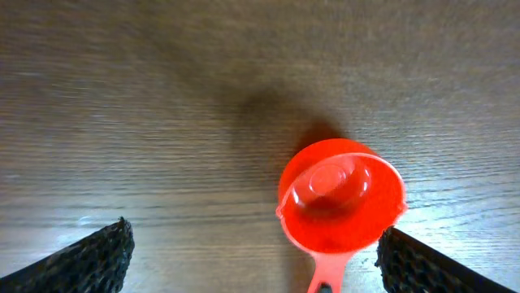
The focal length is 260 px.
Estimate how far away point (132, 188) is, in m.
0.143
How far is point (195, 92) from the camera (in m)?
0.134
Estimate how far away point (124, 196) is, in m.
0.144
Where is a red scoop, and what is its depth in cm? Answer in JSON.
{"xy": [342, 186], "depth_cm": 14.7}
